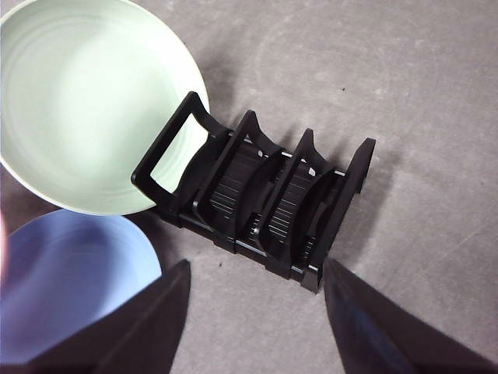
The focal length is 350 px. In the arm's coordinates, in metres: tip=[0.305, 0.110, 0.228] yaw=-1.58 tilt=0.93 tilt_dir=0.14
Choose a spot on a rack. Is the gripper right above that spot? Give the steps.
Rack: pixel (272, 206)
Where the gripper would land: (301, 346)
Error right in the image ≈ -0.010 m
Error up in the image ≈ 0.089 m
Image right, in the arm's axes = (cos(yaw), sin(yaw)) = (cos(-1.58), sin(-1.58)) = (-0.009, -1.000)
Image up, in the arm's axes = (-sin(yaw), cos(yaw)) = (1.000, -0.009)
Move = error right × image right + error up × image up = -0.010 × (-0.009, -1.000) + 0.089 × (1.000, -0.009) = (0.089, 0.009) m
Goal = tip + move = (0.305, 0.110) + (0.089, 0.009) = (0.394, 0.119) m
Length of the move = √(0.089² + 0.009²) = 0.089 m
Lined up (within 0.02 m)? 0.089 ≥ 0.02, so no
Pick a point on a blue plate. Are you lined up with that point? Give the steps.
Blue plate: pixel (76, 265)
Where the gripper would land: (301, 346)
Error right in the image ≈ -0.216 m
Error up in the image ≈ 0.075 m
Image right, in the arm's axes = (cos(yaw), sin(yaw)) = (cos(-1.58), sin(-1.58)) = (-0.009, -1.000)
Image up, in the arm's axes = (-sin(yaw), cos(yaw)) = (1.000, -0.009)
Move = error right × image right + error up × image up = -0.216 × (-0.009, -1.000) + 0.075 × (1.000, -0.009) = (0.077, 0.215) m
Goal = tip + move = (0.305, 0.110) + (0.077, 0.215) = (0.382, 0.325) m
Length of the move = √(0.077² + 0.215²) = 0.228 m
Lined up (within 0.02 m)? 0.228 ≥ 0.02, so no
